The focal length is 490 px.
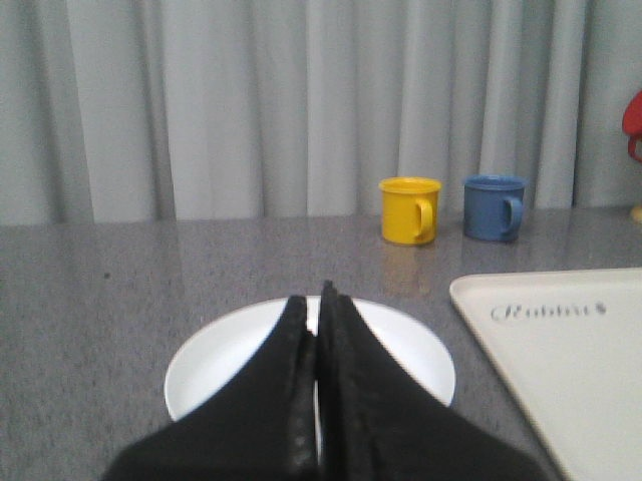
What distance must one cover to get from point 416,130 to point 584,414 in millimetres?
487

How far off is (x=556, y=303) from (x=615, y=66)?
43.2cm

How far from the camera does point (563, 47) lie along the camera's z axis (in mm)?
677

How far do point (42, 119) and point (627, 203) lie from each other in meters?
0.86

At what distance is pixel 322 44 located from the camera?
0.68m

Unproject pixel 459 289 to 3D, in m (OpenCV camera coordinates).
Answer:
(0.127, 0.065, 0.454)

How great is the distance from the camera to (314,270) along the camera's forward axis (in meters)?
0.53

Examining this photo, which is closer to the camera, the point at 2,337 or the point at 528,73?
the point at 2,337

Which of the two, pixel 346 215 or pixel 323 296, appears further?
pixel 346 215

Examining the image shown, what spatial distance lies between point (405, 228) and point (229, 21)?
0.36m

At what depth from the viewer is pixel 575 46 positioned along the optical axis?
0.67m

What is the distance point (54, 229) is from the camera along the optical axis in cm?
71.5

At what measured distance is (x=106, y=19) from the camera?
2.133 ft

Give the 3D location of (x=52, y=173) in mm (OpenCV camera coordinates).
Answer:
(-391, -65, 720)

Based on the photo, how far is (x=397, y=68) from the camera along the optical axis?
2.306ft

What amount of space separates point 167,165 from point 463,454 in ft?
2.35

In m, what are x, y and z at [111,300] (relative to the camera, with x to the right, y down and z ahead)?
(-0.200, 0.078, 0.472)

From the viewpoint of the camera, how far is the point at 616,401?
301mm

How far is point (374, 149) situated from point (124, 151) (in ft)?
1.18

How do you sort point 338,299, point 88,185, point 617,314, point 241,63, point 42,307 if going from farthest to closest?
point 88,185 → point 241,63 → point 42,307 → point 617,314 → point 338,299

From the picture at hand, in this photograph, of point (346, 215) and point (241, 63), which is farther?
point (346, 215)

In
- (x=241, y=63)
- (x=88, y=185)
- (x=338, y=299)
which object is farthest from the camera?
(x=88, y=185)

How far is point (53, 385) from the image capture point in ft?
1.11
